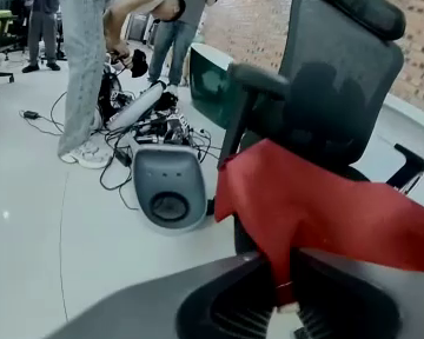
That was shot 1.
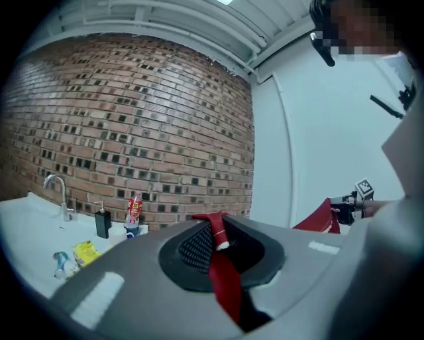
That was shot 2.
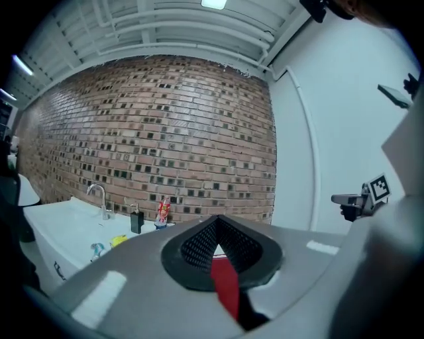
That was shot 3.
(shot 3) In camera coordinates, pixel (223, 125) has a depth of 77 centimeters.
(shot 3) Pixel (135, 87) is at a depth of 60 centimeters.
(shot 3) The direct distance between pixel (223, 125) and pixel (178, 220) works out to 80 centimeters.
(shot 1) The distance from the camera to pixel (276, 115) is 52 centimeters.
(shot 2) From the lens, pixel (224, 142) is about 79 centimeters away.
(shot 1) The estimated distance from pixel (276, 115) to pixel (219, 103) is 129 centimeters.
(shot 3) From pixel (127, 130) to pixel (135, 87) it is 44 centimeters.
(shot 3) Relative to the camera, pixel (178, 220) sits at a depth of 62 centimeters.
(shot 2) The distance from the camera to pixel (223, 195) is 76 centimeters.
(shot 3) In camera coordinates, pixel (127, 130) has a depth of 58 centimeters.
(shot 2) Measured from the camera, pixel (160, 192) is 53 centimeters away.
